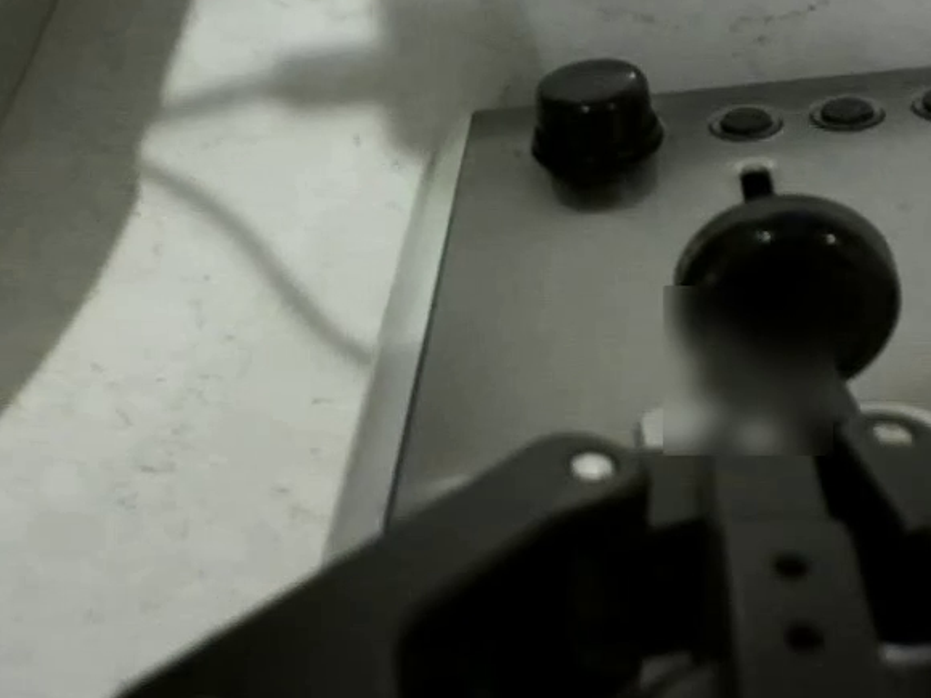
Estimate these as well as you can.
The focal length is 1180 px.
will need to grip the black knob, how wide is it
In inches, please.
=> 1.1 in
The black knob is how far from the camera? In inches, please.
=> 9.8 in
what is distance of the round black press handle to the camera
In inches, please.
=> 6.6 in
